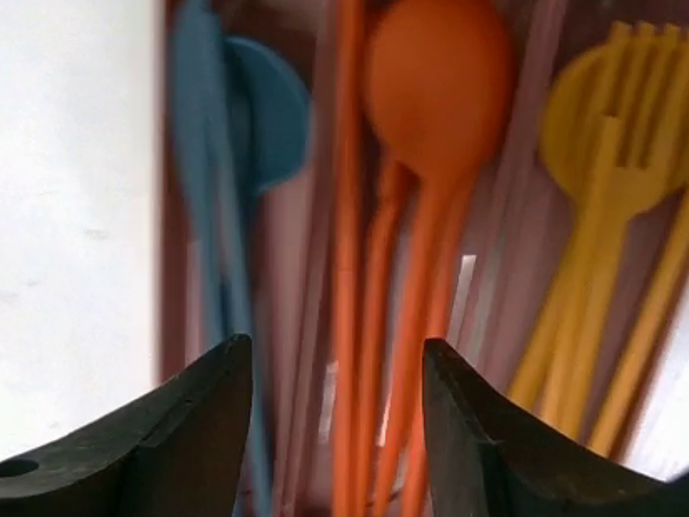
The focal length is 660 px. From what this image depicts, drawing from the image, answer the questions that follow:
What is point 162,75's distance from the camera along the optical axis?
6.83 inches

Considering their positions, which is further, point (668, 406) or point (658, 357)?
point (668, 406)

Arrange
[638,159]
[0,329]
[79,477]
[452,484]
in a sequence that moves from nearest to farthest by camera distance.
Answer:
[79,477], [452,484], [638,159], [0,329]

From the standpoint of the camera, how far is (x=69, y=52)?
20.2cm

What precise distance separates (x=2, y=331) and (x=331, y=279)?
140mm

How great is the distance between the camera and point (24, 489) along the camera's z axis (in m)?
0.063

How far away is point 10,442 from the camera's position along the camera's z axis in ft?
0.912

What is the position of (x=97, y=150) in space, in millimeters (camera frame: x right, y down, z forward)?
(-79, -35, 212)

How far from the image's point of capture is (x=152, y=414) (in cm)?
9.7

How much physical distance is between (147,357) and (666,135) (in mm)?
183

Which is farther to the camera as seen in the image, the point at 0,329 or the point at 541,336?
the point at 0,329

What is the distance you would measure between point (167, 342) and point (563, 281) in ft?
0.407

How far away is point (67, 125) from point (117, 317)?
2.70 inches

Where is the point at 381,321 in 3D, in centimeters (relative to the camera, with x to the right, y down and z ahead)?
(1.1, 1.9, 19.4)

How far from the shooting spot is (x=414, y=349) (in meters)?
0.190

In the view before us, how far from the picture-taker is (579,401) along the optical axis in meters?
0.185

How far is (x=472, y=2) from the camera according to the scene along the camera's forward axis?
153mm

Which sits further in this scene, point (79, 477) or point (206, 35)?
point (206, 35)

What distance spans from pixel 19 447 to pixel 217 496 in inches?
8.03

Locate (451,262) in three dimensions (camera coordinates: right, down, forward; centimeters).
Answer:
(3.0, 0.1, 18.1)

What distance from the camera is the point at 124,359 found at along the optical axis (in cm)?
24.2

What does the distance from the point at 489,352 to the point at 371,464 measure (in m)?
0.056

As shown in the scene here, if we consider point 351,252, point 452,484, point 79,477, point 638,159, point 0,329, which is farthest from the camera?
point 0,329
